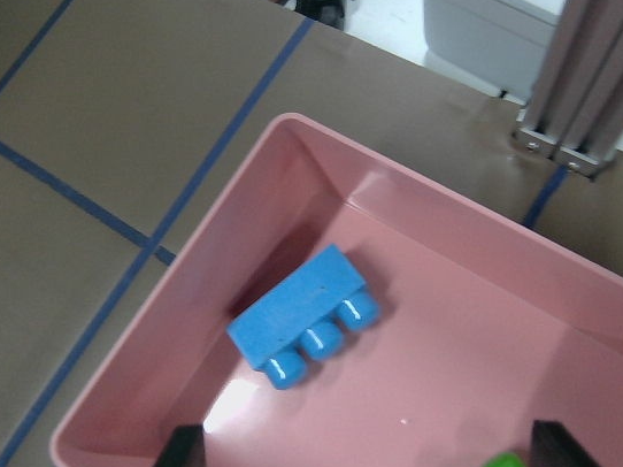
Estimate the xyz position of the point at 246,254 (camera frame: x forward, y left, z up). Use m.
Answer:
(0.377, 0.046, -0.015)

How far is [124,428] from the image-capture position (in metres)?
0.352

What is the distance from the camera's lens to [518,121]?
14.68 inches

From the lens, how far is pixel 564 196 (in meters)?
0.377

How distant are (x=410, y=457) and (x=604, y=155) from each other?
0.236 m

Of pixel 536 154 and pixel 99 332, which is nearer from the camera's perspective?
pixel 536 154

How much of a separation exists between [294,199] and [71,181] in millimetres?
212

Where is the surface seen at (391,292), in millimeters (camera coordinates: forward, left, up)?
(382, -58, -43)

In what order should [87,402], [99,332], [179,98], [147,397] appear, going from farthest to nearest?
1. [179,98]
2. [99,332]
3. [147,397]
4. [87,402]

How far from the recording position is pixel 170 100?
0.474 meters

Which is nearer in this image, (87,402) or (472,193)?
(87,402)

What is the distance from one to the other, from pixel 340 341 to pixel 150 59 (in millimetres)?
315

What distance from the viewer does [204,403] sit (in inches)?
15.34

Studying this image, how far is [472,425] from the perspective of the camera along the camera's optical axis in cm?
34.7

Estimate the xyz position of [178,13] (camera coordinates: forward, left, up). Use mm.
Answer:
(500, 123, 205)

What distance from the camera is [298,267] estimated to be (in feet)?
1.318

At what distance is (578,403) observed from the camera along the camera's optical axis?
0.337 metres

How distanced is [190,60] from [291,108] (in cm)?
11.1

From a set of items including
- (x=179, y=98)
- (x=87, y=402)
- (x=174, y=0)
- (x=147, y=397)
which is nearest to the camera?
(x=87, y=402)

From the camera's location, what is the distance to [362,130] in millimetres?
425

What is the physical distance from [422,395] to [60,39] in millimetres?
465

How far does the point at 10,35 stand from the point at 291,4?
280 millimetres

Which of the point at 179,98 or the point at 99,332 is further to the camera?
the point at 179,98
